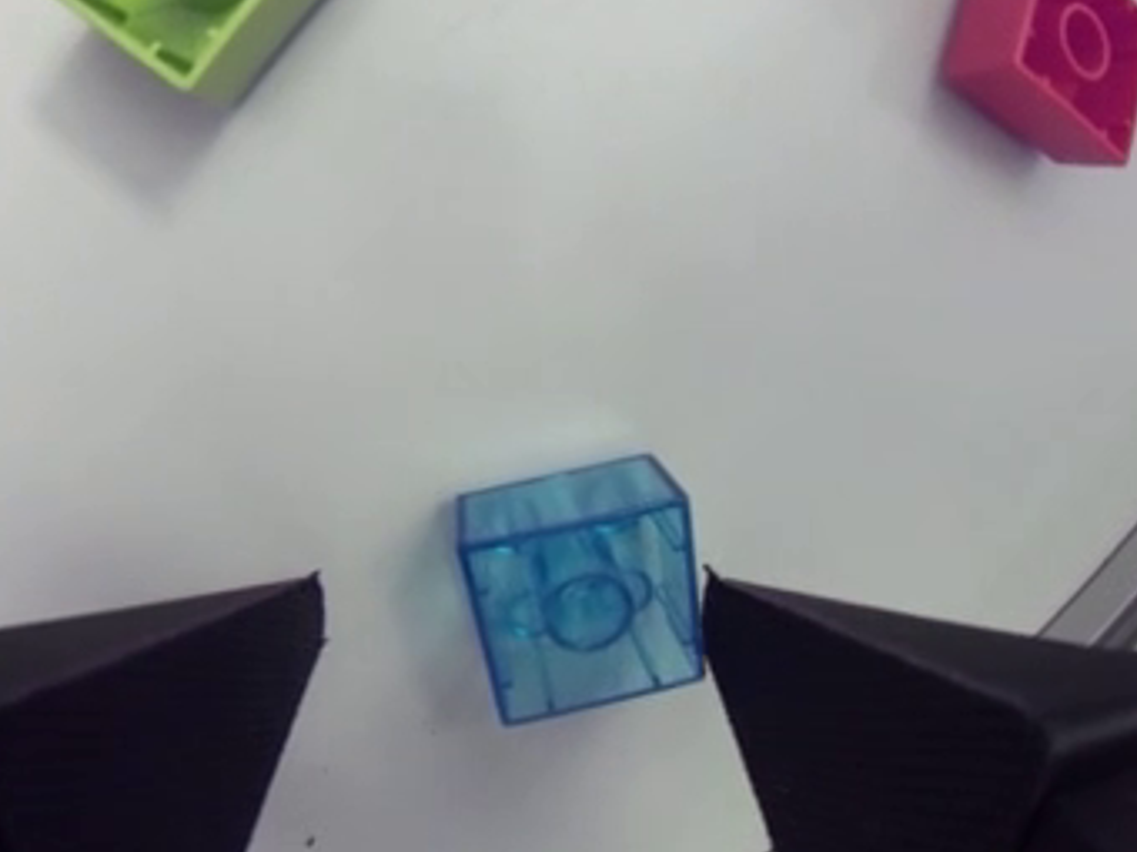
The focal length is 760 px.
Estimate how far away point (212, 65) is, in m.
0.081
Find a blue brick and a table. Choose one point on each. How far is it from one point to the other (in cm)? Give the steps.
Blue brick: at (576, 596), depth ~ 10.4 cm
Table: at (814, 289), depth ~ 11.6 cm
Gap in the image plane ~ 6.1 cm
Depth gap = 11.6 - 10.4 = 1.2 cm
Total distance = sqrt(gap in the image plane**2 + depth gap**2) = sqrt(6.1**2 + 1.2**2) = 6.2 cm
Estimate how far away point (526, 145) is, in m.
0.107
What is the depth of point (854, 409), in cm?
12.2
